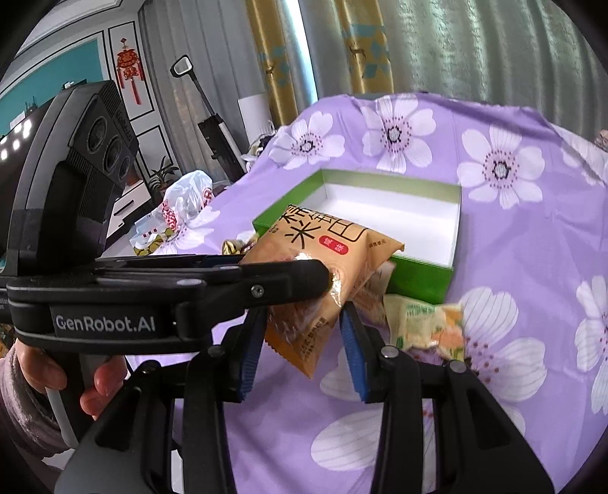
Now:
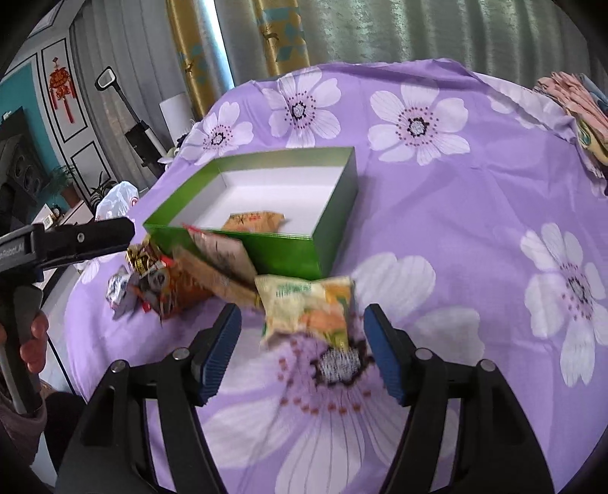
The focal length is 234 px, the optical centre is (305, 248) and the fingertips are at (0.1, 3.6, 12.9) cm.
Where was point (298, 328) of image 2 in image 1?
[430, 344]
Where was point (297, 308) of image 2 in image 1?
[428, 327]
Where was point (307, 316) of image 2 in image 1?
[439, 335]
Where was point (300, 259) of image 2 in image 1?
[427, 284]
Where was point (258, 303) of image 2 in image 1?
[384, 318]
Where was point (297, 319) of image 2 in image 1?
[429, 336]
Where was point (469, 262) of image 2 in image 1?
[541, 303]
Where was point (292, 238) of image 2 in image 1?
[436, 267]
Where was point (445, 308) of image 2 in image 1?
[523, 338]
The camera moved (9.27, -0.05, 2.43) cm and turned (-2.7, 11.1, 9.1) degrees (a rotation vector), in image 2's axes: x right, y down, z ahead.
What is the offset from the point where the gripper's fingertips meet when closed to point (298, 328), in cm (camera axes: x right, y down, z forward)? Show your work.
In image 1: (430, 344)
Lens distortion: too large to triangulate
Estimated depth: about 17.2 cm
Right of the camera: about -0.5 cm
Down from the camera: about 6.2 cm
From the fingertips = (right, down, depth) - fingertips = (-0.5, 6.2, 17.2) - (0.1, 3.6, 12.9) = (-0.6, 2.6, 4.3) cm
Between the fingers? no
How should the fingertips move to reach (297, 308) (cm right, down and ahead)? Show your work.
In image 1: (428, 327)
Lens distortion: too large to triangulate
Estimated depth: about 18.8 cm
Right of the camera = (x - centre x) * depth / focal length = (297 - 305) * 18.8 / 234 = -0.6 cm
Down from the camera = (y - centre y) * depth / focal length = (308 - 248) * 18.8 / 234 = 4.8 cm
From the fingertips = (right, down, depth) - fingertips = (-0.6, 4.8, 18.8) - (0.1, 3.6, 12.9) = (-0.7, 1.2, 5.9) cm
Between the fingers? no
